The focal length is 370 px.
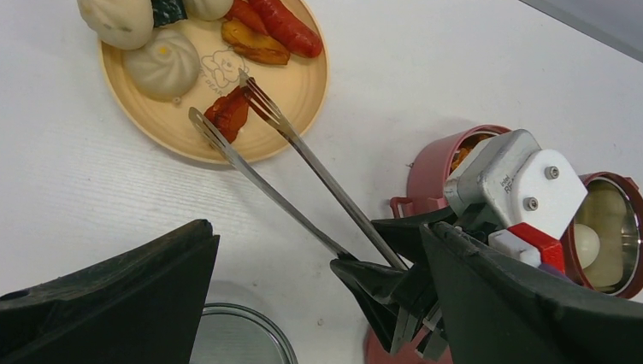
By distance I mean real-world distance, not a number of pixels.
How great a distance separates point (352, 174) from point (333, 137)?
0.144 ft

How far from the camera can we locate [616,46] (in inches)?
23.69

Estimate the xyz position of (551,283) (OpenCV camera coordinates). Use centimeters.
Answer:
(5.2, 2.3, 8.1)

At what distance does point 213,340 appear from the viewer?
32.3 cm

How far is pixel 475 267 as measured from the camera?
9.9 centimetres

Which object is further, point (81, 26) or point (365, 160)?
point (365, 160)

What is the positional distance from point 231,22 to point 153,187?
0.167m

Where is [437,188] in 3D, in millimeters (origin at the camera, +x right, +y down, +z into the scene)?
(116, 6, 364)

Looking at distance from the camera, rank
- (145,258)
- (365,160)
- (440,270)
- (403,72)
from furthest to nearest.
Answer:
1. (403,72)
2. (365,160)
3. (440,270)
4. (145,258)

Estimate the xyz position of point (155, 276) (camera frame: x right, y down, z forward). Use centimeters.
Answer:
(-4.5, 2.6, 10.1)

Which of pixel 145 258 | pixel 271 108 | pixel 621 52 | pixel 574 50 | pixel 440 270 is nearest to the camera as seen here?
pixel 145 258

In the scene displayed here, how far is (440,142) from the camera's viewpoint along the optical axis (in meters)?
0.406

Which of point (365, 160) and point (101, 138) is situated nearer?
point (101, 138)

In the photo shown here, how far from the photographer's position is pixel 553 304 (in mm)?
67

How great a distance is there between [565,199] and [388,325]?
0.483 feet

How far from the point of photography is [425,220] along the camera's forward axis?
247mm

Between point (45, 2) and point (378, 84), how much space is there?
0.315 m

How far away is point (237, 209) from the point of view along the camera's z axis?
1.142 feet

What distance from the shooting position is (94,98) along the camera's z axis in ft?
1.039

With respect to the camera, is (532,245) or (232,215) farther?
(232,215)

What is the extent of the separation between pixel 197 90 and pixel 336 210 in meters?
0.177

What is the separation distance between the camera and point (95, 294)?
78 millimetres
